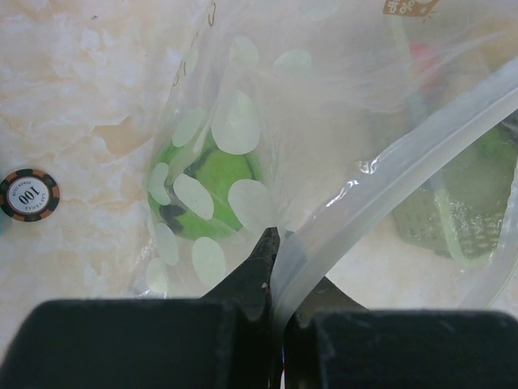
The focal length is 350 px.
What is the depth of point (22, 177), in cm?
25.9
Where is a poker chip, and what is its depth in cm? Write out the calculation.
Pixel: (29, 188)
Edge pixels: (28, 168), (28, 221)
Size in pixels = 221 - 168 = 53 px
Real size ≈ 3.9 cm
Distance = focal length · real size / size in pixels = 350 · 3.9 / 53 = 25.8 cm
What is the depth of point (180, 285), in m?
0.280
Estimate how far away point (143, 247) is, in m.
0.283
